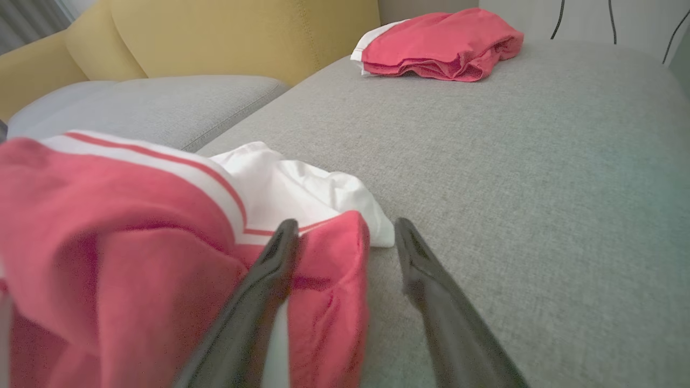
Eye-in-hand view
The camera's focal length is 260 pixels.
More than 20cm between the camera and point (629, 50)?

Yes

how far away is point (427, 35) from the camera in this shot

~30.0cm

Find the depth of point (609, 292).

~11.7cm

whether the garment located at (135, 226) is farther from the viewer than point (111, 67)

No

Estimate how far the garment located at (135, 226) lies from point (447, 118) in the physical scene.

~23.2cm

